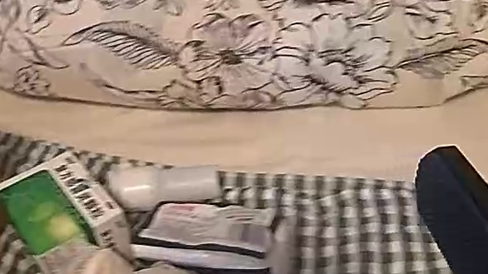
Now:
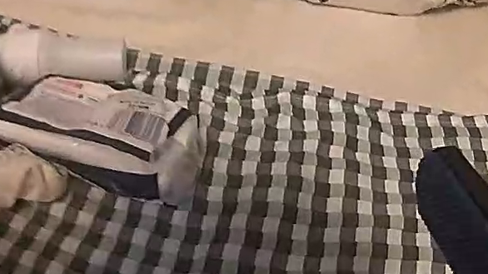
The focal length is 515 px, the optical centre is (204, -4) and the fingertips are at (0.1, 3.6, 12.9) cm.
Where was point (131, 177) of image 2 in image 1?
[251, 272]
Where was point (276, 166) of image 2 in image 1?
[351, 247]
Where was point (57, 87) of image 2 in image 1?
[174, 211]
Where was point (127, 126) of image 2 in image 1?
[241, 235]
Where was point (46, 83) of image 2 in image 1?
[163, 210]
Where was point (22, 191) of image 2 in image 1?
out of view
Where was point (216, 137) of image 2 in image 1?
[301, 231]
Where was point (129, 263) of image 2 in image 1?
out of view
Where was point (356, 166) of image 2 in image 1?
[409, 237]
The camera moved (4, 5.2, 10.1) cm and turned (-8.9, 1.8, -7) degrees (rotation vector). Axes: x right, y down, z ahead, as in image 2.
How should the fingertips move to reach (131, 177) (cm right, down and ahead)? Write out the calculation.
Same point in image 1: (251, 272)
Lens distortion: too large to triangulate
Depth by eye ≈ 25.6 cm
Right of the camera ≈ -3.8 cm
Down from the camera ≈ 9.5 cm
Offset = (right, down, depth) - fingertips = (-3.8, 9.5, 25.6) - (0.1, 3.6, 12.9) = (-3.9, 5.9, 12.7) cm
Would the fingertips close on that exact spot? no
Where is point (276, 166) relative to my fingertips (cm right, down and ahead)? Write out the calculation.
Same point in image 1: (351, 247)
Lens distortion: too large to triangulate
Depth by eye ≈ 30.6 cm
Right of the camera ≈ 4.5 cm
Down from the camera ≈ 10.6 cm
Offset = (right, down, depth) - fingertips = (4.5, 10.6, 30.6) - (0.1, 3.6, 12.9) = (4.4, 7.0, 17.7) cm
Would the fingertips close on that exact spot? no
